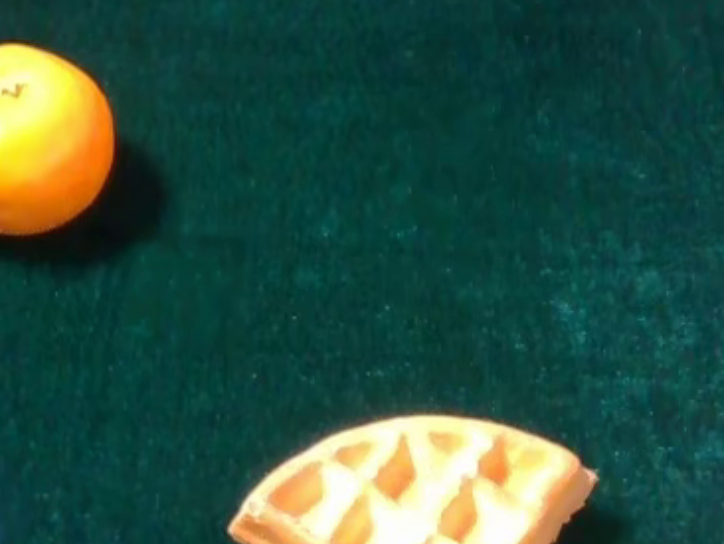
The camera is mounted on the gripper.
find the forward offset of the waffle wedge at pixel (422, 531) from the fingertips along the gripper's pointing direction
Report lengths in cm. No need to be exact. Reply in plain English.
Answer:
The gripper's remaining advance to be level with the waffle wedge at pixel (422, 531) is 19 cm.
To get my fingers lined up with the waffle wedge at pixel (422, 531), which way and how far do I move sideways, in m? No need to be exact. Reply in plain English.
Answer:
The left-right offset of the waffle wedge at pixel (422, 531) with respect to the end effector is 0.05 m to the right.
